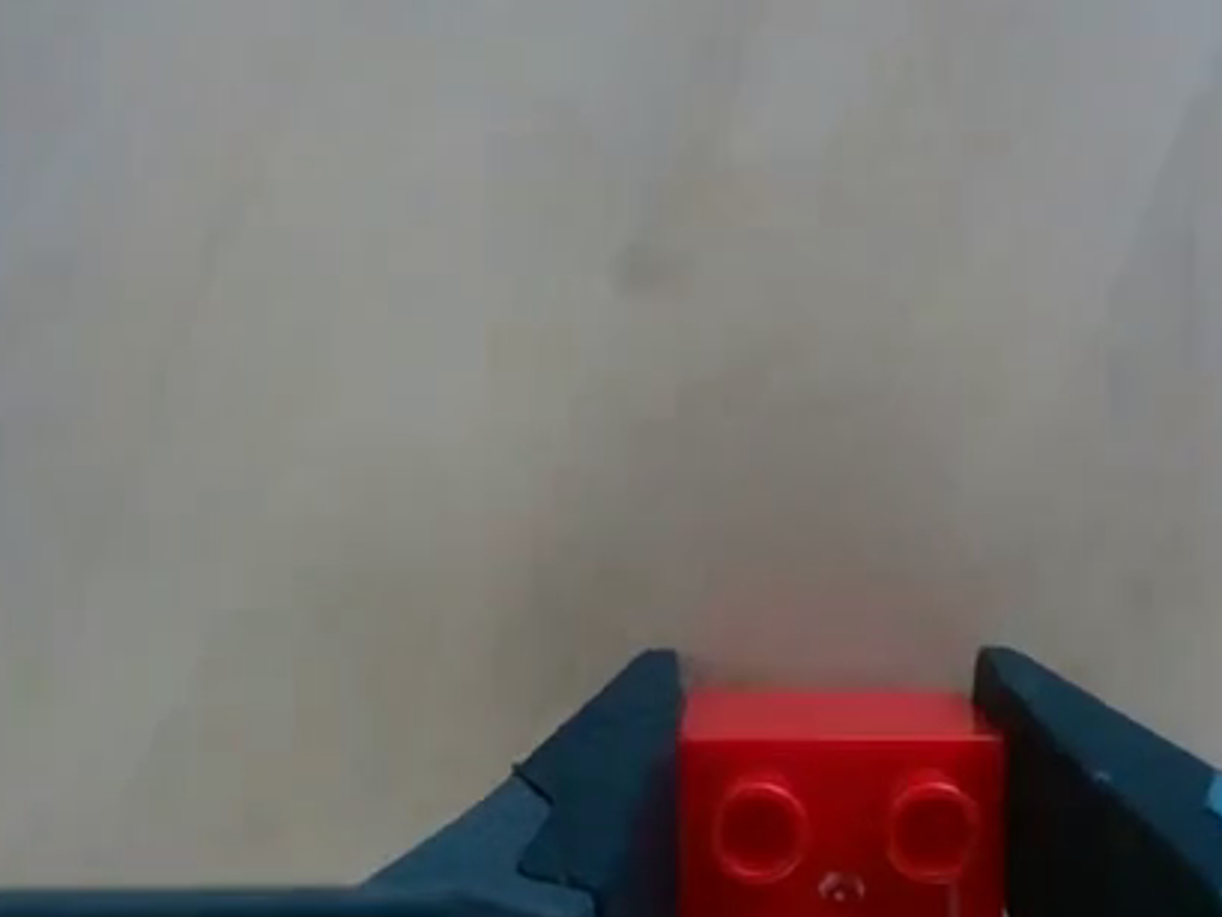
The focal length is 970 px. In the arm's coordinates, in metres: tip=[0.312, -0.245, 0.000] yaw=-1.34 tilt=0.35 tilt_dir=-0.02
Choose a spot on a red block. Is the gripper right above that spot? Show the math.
Red block: at (838, 784)
Where the gripper would land: (821, 703)
Error right in the image: about -0.002 m
Error up in the image: about -0.003 m
Image right, in the arm's axes = (cos(yaw), sin(yaw)) = (cos(-1.34), sin(-1.34)) = (0.229, -0.973)
Image up, in the arm's axes = (-sin(yaw), cos(yaw)) = (0.973, 0.229)
Move = error right * image right + error up * image up = -0.002 * (0.229, -0.973) + (-0.003) * (0.973, 0.229) = (-0.003, 0.001) m
Goal = tip + move = (0.312, -0.245) + (-0.003, 0.001) = (0.309, -0.244) m
Distance to move = sqrt((-0.003)^2 + 0.001^2) = 0.003 m
Lined up (within 0.02 m)? 0.003 < 0.02, so yes
